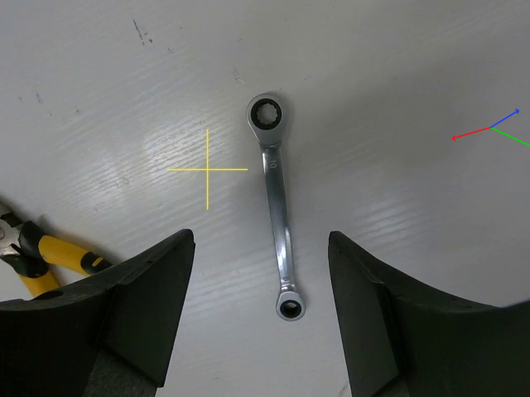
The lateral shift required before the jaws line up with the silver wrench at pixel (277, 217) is 0.9 cm to the right.
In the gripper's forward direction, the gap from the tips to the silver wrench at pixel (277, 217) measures 3.1 cm.
